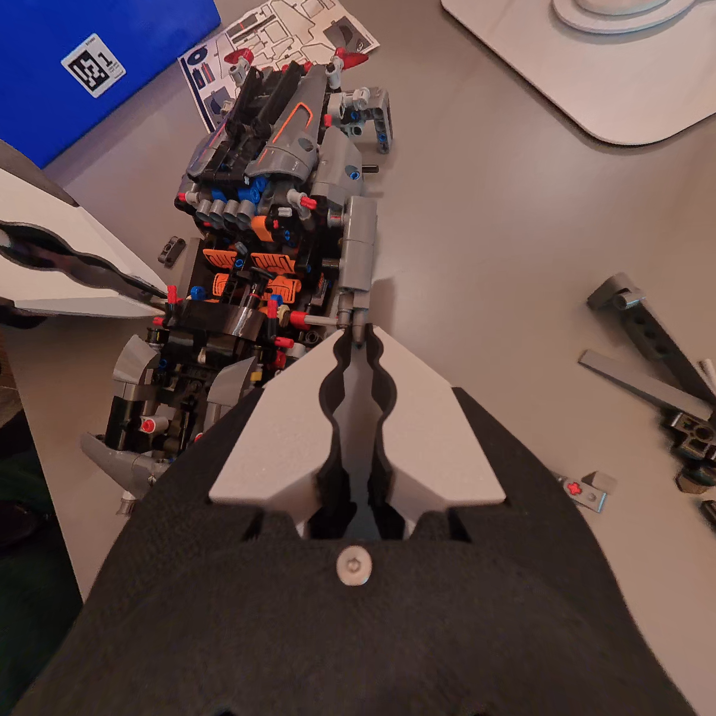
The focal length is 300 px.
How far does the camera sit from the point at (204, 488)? 65 millimetres.
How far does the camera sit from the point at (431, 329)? 170 millimetres.
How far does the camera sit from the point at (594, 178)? 174 millimetres.
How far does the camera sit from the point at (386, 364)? 105 millimetres.
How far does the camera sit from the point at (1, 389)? 886 millimetres.
